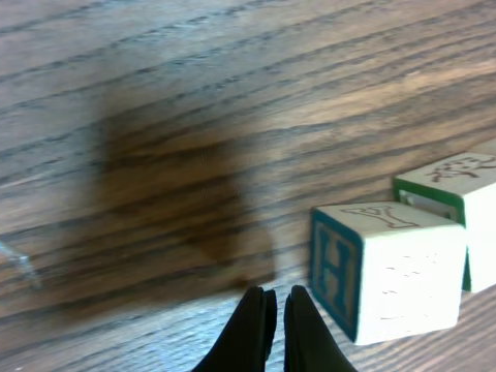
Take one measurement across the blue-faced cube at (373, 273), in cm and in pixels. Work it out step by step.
Actual size ≈ 4.2 cm
Opposite edges: (311, 273), (462, 273)
Size in pixels = 462 - 311 = 151 px
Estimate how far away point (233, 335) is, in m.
0.068
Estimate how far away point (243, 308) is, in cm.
8.0
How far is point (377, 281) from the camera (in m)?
0.082
